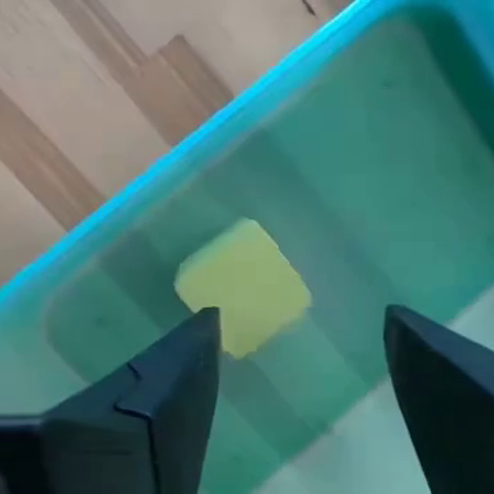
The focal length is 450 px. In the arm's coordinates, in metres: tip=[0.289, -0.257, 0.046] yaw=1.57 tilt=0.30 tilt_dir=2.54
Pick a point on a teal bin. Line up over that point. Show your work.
Teal bin: pixel (463, 179)
Where the gripper would land: (289, 303)
Offset right in the image ≈ 0.076 m
Offset up in the image ≈ 0.039 m
Image right, in the arm's axes = (cos(yaw), sin(yaw)) = (cos(1.57), sin(1.57)) = (0.001, 1.000)
Image up, in the arm's axes = (-sin(yaw), cos(yaw)) = (-1.000, 0.001)
Move = offset right × image right + offset up × image up = 0.076 × (0.001, 1.000) + 0.039 × (-1.000, 0.001) = (-0.039, 0.076) m
Target = tip + move = (0.289, -0.257) + (-0.039, 0.076) = (0.250, -0.181) m
Distance to move = √((-0.039)² + 0.076²) = 0.085 m
Lined up already (within 0.02 m)? 0.085 ≥ 0.02, so no
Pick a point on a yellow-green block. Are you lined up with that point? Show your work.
Yellow-green block: pixel (244, 287)
Where the gripper would land: (289, 303)
Offset right in the image ≈ -0.013 m
Offset up in the image ≈ 0.005 m
Image right, in the arm's axes = (cos(yaw), sin(yaw)) = (cos(1.57), sin(1.57)) = (0.001, 1.000)
Image up, in the arm's axes = (-sin(yaw), cos(yaw)) = (-1.000, 0.001)
Move = offset right × image right + offset up × image up = -0.013 × (0.001, 1.000) + 0.005 × (-1.000, 0.001) = (-0.005, -0.013) m
Target = tip + move = (0.289, -0.257) + (-0.005, -0.013) = (0.284, -0.270) m
Distance to move = √((-0.005)² + (-0.013)²) = 0.014 m
Lined up (within 0.02 m)? 0.014 < 0.02, so yes
